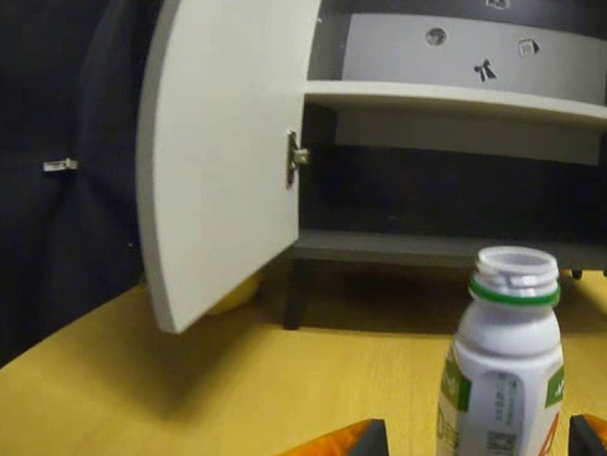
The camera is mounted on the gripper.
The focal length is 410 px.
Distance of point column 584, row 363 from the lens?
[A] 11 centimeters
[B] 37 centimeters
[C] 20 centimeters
B
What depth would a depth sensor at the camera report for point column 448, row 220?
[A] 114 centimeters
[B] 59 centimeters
B
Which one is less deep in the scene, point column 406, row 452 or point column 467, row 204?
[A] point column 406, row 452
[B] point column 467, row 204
A
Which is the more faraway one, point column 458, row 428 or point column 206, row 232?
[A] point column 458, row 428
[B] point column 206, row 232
B
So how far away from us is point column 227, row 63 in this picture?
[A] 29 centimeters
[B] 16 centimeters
A
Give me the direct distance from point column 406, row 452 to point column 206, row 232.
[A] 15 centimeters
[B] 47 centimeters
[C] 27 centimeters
C
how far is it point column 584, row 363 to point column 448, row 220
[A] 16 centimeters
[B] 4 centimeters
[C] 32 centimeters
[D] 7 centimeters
C
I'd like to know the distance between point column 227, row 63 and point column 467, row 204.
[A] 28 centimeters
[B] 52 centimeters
B
